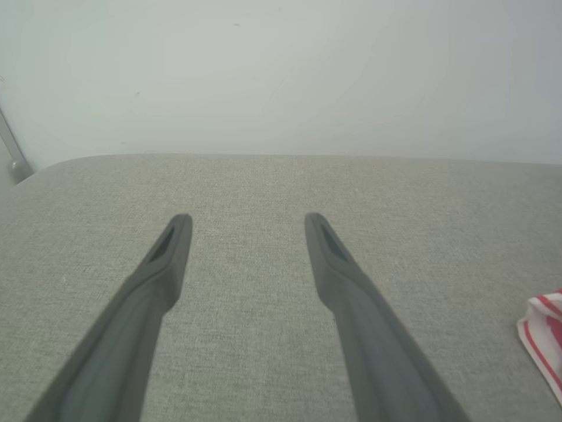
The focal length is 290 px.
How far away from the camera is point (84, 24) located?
48.8 cm

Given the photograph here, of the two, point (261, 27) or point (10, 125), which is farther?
point (10, 125)

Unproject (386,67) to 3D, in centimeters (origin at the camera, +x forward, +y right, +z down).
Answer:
(52.9, 19.3, -26.4)

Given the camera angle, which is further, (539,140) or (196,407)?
(539,140)

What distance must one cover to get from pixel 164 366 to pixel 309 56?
0.531 m

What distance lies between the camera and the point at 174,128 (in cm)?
61.2

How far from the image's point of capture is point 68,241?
0.253 meters

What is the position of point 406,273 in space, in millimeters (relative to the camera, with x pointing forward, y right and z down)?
(234, 99, 49)

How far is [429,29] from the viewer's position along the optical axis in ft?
1.610

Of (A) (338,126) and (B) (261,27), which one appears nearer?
(B) (261,27)

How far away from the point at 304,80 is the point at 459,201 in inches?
14.29

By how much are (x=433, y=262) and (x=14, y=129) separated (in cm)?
89.1

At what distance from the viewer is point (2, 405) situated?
146mm

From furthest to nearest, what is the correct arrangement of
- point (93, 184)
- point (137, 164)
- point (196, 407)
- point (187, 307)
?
point (137, 164) → point (93, 184) → point (187, 307) → point (196, 407)

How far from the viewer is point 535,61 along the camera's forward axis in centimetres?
51.7

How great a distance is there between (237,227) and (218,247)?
0.031m

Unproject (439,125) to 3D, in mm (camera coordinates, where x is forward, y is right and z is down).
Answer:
(591, 319, -174)

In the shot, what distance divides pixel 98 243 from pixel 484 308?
0.315 meters

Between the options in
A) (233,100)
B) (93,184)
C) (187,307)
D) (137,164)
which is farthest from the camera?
(233,100)

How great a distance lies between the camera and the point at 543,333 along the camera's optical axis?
18.7cm

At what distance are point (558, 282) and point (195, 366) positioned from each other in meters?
0.276

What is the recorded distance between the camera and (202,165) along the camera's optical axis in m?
0.400

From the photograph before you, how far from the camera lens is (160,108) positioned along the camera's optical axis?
58.5 cm
